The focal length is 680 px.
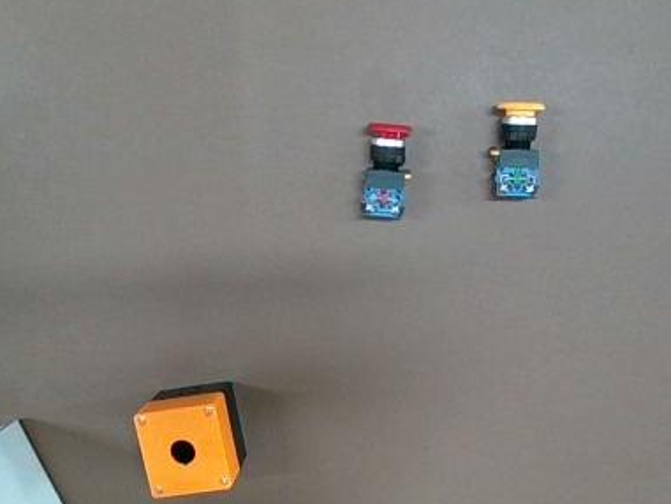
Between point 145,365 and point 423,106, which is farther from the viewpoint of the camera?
point 145,365

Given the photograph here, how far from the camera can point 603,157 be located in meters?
0.574

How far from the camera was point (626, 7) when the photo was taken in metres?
0.556

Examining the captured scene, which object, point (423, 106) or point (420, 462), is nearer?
point (423, 106)

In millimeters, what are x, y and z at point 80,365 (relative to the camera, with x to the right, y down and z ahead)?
(-238, 107, 641)

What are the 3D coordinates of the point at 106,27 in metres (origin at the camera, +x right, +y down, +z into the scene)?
(-0.193, -0.190, 0.596)

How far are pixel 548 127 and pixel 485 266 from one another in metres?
0.129

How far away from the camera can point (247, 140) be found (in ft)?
1.964

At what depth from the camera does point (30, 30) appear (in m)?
0.603

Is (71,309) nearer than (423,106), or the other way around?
(423,106)

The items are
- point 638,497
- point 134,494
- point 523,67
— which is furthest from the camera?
point 134,494

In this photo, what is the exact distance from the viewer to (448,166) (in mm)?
586

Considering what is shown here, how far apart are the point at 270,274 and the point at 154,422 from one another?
161mm

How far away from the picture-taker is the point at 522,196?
562 millimetres

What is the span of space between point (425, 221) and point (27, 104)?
362 millimetres

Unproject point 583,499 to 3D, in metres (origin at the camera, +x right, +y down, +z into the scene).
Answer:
(0.233, 0.232, 0.616)

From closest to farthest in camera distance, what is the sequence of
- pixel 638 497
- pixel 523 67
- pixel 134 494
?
pixel 523 67 < pixel 638 497 < pixel 134 494

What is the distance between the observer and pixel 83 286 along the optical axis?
0.630m

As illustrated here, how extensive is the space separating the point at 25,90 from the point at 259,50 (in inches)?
8.23

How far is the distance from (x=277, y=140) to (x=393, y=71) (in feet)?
0.375

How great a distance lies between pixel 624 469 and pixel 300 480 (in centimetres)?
30.3

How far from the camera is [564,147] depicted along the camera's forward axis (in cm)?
57.6

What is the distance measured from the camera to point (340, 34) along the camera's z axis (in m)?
0.579
